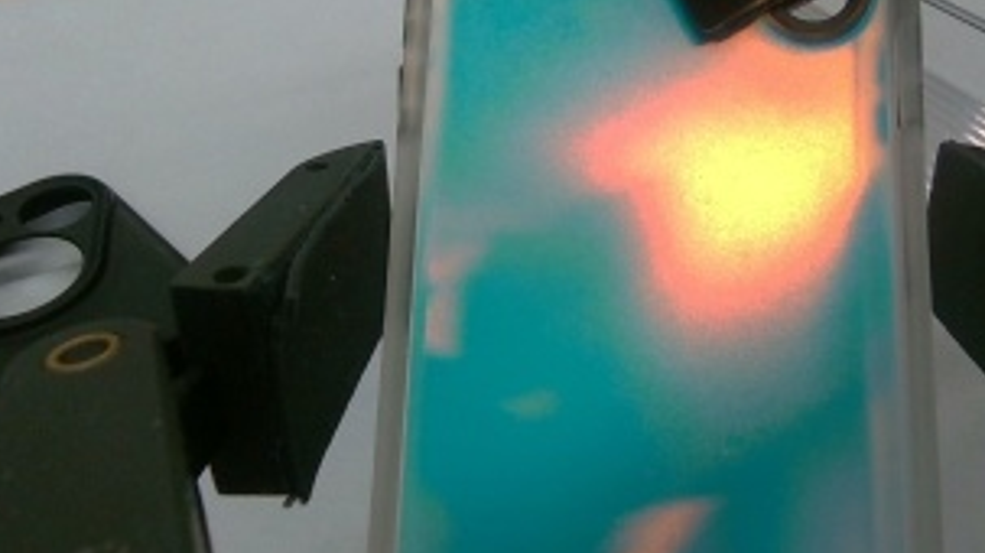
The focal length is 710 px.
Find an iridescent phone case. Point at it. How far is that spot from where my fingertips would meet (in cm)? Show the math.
Where the fingertips would meet: at (648, 188), depth ≈ 11.2 cm
Iridescent phone case: at (655, 395), depth ≈ 8.4 cm
Forward = object depth - fingertip depth = 8.4 - 11.2 = -2.8 cm
Right of the fingertips ≈ -0.2 cm
Down from the fingertips ≈ 2.4 cm
Distance = sqrt(forward^2 + right^2 + down^2) = sqrt((-2.8)^2 + (-0.2)^2 + 2.4^2) = 3.7 cm
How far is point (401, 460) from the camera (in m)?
0.081
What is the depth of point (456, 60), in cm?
9.0
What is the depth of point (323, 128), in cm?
26.6
